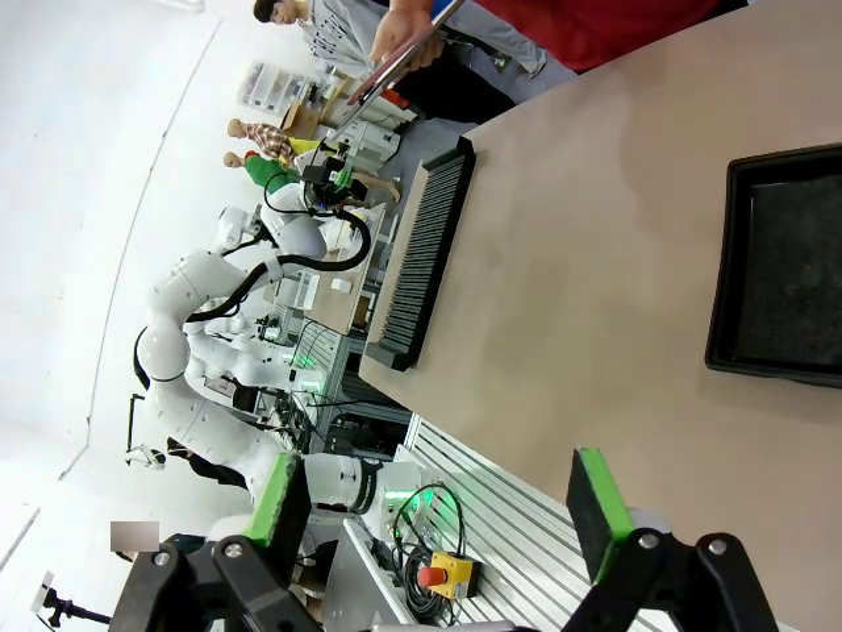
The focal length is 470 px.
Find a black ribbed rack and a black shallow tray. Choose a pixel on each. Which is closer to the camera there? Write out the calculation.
Black ribbed rack: at (396, 349), depth ≈ 93.8 cm
Black shallow tray: at (776, 321), depth ≈ 30.3 cm
Comparison: 30.3 < 93.8
Answer: black shallow tray
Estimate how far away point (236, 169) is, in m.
4.84
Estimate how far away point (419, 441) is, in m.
1.12
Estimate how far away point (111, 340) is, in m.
4.44
